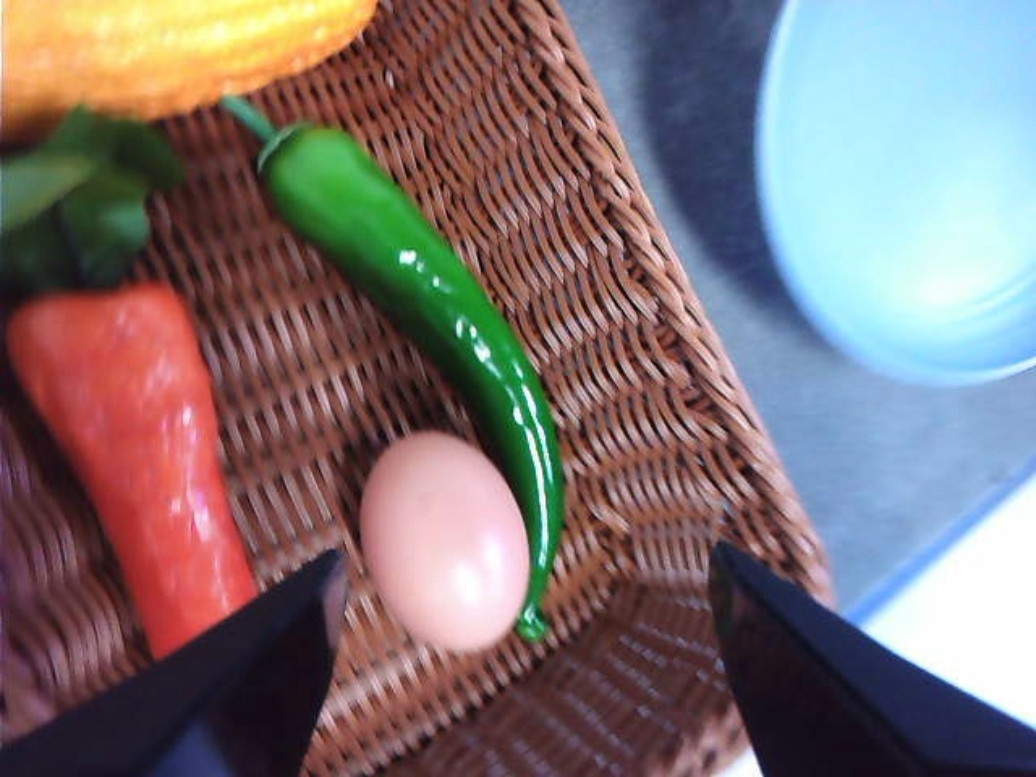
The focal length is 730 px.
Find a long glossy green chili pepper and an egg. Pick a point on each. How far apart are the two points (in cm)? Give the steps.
Long glossy green chili pepper: pixel (332, 193), depth ≈ 20.4 cm
Egg: pixel (444, 541), depth ≈ 19.1 cm
Gap in the image plane ≈ 9.9 cm
Depth gap = 20.4 − 19.1 = 1.3 cm
Total distance = √(gap in the image plane² + depth gap²) = √(9.9² + 1.3²) = 10.0 cm
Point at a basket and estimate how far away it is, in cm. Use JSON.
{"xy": [473, 97], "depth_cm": 23.6}
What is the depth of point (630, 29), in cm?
31.0
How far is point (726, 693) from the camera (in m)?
0.206
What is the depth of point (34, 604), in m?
0.158
